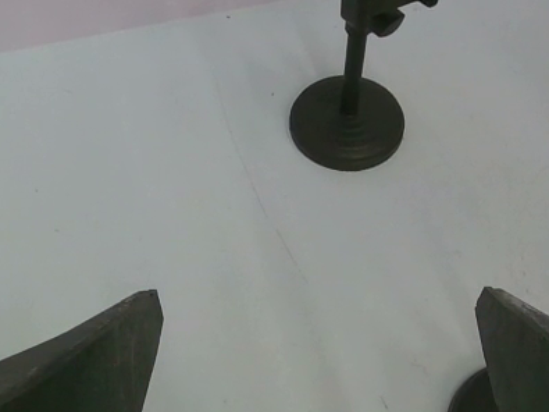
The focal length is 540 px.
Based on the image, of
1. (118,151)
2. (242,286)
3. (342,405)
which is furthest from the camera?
(118,151)

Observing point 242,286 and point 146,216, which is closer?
point 242,286

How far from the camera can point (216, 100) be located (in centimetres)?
55.9

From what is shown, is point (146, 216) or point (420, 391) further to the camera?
point (146, 216)

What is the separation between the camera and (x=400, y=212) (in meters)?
0.482

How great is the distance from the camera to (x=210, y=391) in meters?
0.402

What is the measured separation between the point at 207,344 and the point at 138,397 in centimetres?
29.3

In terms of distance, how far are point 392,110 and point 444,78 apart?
0.282 ft

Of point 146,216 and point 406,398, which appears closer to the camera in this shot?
point 406,398

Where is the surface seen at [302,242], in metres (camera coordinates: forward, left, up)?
(0.467, -0.025, -0.032)

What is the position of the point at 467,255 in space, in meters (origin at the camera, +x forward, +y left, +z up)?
(0.455, -0.167, -0.043)

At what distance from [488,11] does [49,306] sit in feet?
1.842

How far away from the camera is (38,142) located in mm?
535

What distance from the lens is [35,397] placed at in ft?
0.296

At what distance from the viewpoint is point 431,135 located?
528mm

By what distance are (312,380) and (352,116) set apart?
0.251 metres

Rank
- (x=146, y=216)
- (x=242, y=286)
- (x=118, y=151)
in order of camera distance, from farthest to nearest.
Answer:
(x=118, y=151) → (x=146, y=216) → (x=242, y=286)

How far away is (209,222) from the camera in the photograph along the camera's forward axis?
48.2 centimetres

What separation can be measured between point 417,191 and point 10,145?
15.10 inches

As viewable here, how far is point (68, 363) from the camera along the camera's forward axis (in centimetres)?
10.2

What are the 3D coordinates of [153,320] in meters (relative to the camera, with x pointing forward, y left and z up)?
(0.148, 0.032, -0.031)

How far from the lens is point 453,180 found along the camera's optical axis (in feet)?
1.634

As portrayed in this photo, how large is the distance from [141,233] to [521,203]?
34.3 cm
